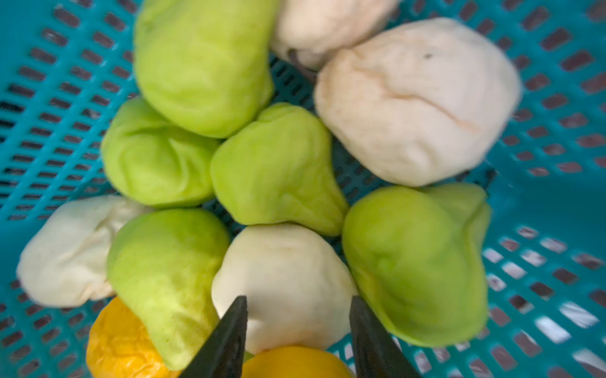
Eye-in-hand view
The depth of the cream-white pear at (281, 277) is 0.092 meters.
In this image, the depth of the spot at (409, 77) is roughly 0.077 meters.
From the viewpoint of this photo, the spot at (439, 121) is 0.075 meters away.
